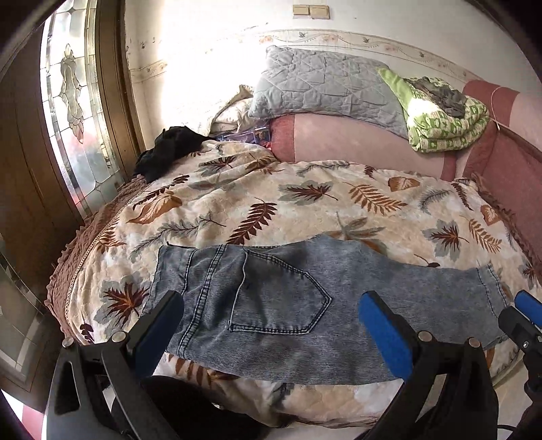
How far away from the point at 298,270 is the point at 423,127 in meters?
0.643

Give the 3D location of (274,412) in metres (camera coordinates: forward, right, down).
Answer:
(0.195, 0.006, 0.231)

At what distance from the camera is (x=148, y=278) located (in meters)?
0.321

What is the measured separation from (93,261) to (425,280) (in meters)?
0.665

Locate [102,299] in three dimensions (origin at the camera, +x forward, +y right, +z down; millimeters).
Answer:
(283, -317, 125)

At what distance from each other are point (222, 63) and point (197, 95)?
0.228 metres

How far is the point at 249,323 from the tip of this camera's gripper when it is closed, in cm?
13.1

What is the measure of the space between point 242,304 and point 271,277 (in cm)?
5.8

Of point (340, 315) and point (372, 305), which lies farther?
point (340, 315)

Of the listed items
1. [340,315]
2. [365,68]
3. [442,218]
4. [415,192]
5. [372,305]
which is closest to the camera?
[372,305]

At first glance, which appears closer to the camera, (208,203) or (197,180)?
(208,203)

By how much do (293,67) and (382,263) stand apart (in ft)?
2.514

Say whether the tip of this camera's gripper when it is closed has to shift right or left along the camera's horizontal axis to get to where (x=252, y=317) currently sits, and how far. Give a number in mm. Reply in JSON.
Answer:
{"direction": "left", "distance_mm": 21}

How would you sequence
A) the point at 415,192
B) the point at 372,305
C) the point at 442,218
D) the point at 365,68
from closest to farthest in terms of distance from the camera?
the point at 372,305, the point at 442,218, the point at 415,192, the point at 365,68

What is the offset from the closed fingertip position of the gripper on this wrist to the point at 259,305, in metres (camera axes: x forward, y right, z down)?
(0.121, -0.014, 0.056)

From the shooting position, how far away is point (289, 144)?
717 mm

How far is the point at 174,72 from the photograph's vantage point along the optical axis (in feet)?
2.651

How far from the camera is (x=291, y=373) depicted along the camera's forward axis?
0.186m

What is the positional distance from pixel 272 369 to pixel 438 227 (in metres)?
0.488

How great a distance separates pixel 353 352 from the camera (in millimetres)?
209

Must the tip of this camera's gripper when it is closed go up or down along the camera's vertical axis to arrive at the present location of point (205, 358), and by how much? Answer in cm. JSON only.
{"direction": "down", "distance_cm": 10.3}

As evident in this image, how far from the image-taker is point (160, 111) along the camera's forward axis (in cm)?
96.9

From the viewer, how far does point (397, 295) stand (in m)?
0.266

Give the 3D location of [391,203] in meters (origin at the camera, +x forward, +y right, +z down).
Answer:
(0.472, 0.315, -0.078)

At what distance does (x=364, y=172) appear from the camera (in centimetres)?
62.7

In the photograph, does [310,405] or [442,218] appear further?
[442,218]

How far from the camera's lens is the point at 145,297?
29.0 cm
